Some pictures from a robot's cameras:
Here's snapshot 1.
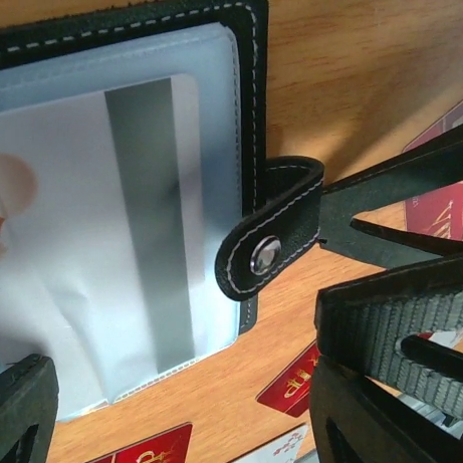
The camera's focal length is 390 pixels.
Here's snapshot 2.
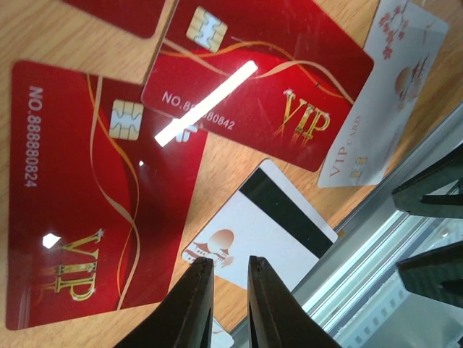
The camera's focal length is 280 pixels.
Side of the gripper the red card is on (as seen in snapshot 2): left
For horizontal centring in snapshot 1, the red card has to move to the right.
